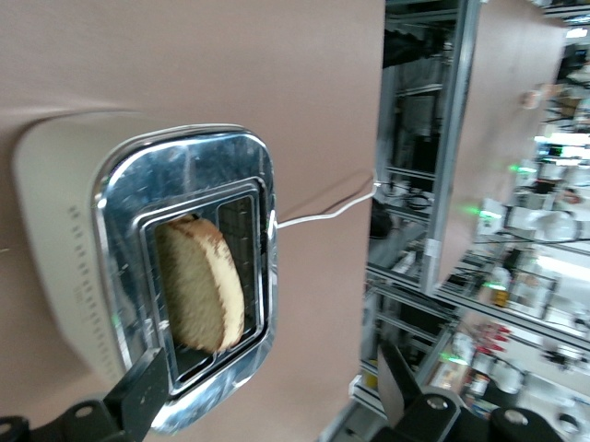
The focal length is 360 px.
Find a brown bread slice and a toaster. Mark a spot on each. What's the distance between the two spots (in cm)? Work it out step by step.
Brown bread slice: at (199, 281), depth ≈ 24.9 cm
Toaster: at (64, 230), depth ≈ 24.3 cm
Gap across the image ≈ 9.8 cm
Depth gap = 24.9 - 24.3 = 0.6 cm
Distance = √(gap across the image² + depth gap²) = √(9.8² + 0.6²) = 9.8 cm
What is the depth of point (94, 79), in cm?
34.1
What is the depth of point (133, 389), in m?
0.12
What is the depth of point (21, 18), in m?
0.29
